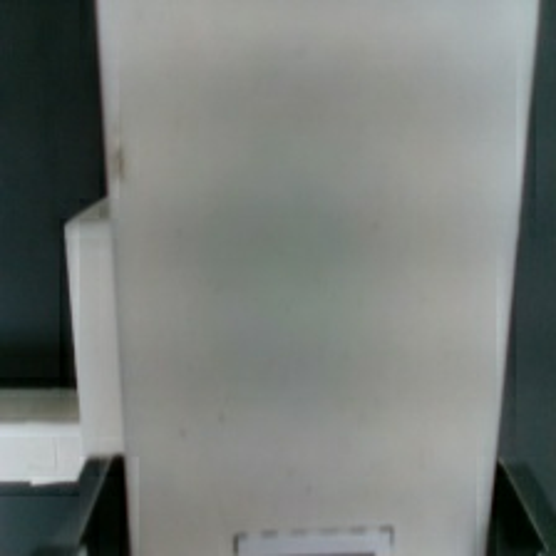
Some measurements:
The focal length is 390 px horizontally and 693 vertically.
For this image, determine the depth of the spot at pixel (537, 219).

around 25.8 cm

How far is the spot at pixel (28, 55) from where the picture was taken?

around 22.8 cm

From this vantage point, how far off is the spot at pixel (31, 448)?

around 22.3 cm

